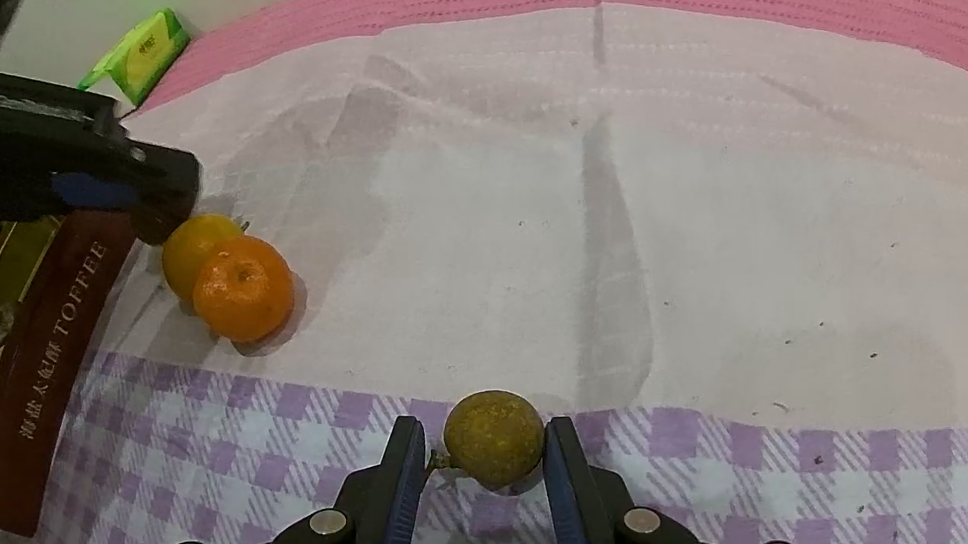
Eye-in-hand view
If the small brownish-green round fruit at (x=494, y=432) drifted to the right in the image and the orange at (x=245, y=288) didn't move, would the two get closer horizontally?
no

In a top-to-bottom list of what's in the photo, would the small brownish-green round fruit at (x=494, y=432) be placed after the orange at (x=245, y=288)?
yes

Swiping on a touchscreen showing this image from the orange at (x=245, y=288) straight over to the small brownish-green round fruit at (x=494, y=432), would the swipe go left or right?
right

